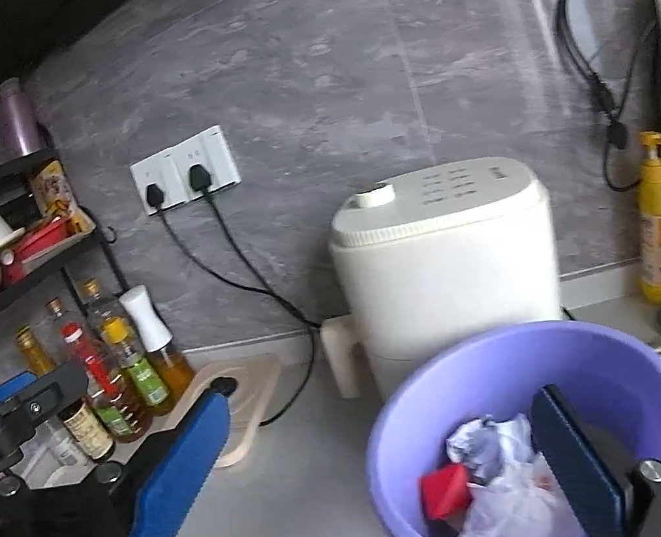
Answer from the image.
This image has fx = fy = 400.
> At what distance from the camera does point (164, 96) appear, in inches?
approx. 20.2in
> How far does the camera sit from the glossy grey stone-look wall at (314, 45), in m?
approx. 0.451m
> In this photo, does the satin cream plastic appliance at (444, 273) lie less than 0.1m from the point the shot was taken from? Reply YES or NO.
NO
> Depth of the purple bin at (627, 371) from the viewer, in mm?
approx. 208mm
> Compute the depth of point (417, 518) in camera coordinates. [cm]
approx. 22.7cm
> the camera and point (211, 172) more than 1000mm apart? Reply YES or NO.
NO
